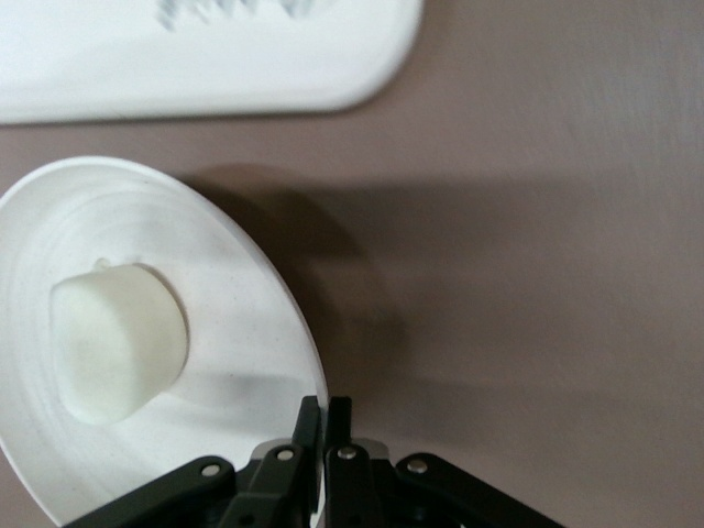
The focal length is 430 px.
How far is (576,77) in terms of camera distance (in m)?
0.134

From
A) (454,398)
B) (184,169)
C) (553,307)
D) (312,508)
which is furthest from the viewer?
(184,169)

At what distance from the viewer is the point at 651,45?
125 millimetres

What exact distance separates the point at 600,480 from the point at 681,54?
145 millimetres

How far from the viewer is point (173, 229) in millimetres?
193

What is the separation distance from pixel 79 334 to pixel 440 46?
182 millimetres

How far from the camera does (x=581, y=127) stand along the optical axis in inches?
5.35

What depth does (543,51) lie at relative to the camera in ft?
0.445

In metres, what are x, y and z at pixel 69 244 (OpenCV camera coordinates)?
(-0.138, -0.010, 0.205)

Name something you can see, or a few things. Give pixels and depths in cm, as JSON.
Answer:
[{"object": "plate", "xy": [242, 297], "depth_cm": 19.2}]

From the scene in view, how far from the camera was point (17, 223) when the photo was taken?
0.190m

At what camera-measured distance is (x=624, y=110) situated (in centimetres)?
13.1

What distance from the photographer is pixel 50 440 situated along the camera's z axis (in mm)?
234

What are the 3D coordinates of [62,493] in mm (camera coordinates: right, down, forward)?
(-157, 122, 226)

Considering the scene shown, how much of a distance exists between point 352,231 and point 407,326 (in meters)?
0.045

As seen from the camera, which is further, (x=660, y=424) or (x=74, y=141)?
(x=74, y=141)

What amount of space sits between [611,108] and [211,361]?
0.634 ft

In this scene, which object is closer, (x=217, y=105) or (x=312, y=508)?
(x=312, y=508)
